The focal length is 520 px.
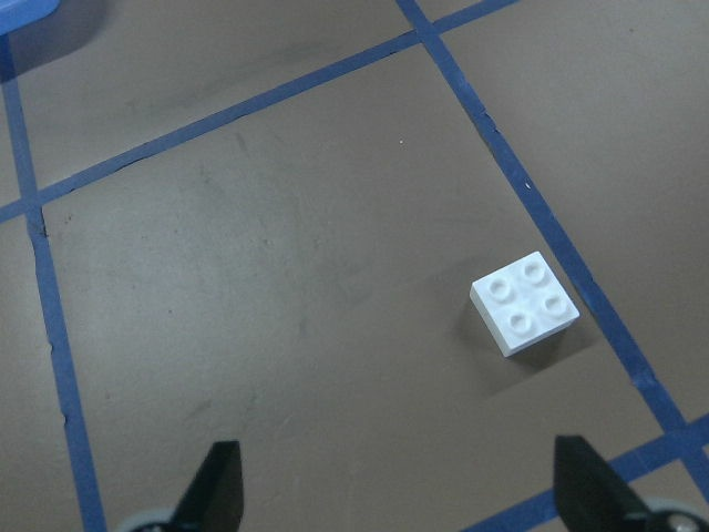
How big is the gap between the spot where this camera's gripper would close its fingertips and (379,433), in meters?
0.062

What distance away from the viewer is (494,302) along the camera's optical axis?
21.3 cm

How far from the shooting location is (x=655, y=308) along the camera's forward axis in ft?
0.733

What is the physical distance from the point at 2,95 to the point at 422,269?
11.03 inches

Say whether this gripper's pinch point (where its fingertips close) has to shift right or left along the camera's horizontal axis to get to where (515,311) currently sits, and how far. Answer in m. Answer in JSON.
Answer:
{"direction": "right", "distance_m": 0.052}

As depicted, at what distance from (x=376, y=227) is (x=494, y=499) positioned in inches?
5.12

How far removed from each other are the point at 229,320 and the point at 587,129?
0.657ft

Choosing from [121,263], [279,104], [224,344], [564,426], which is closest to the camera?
[564,426]

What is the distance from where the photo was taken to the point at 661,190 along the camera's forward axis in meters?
0.241

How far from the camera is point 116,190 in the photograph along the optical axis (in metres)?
0.280

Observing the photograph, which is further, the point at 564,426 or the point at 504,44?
the point at 504,44

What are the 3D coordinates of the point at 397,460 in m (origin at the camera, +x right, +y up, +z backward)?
(0.017, -0.081, -0.216)

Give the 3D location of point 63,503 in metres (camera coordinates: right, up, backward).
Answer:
(-0.130, -0.105, -0.227)

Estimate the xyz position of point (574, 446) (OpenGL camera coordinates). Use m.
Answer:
(0.057, -0.048, -0.136)

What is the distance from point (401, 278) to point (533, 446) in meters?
0.091

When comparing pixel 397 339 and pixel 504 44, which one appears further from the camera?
pixel 504 44

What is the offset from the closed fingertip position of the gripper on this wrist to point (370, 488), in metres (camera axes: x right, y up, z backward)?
(-0.006, -0.034, -0.053)

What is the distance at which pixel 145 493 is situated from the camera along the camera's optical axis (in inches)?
8.82

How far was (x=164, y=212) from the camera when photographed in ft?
0.892

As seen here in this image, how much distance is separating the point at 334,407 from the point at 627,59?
231 mm

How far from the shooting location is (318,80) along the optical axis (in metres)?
0.288

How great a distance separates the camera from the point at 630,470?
204 millimetres

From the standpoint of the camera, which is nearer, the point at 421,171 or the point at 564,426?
the point at 564,426

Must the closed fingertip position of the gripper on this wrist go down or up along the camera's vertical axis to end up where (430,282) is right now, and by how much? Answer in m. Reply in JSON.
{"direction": "up", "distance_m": 0.050}

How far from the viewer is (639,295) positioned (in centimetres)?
22.6

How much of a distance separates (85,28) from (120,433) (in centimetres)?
25.3

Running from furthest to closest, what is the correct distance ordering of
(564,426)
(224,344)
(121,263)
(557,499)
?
(121,263)
(224,344)
(564,426)
(557,499)
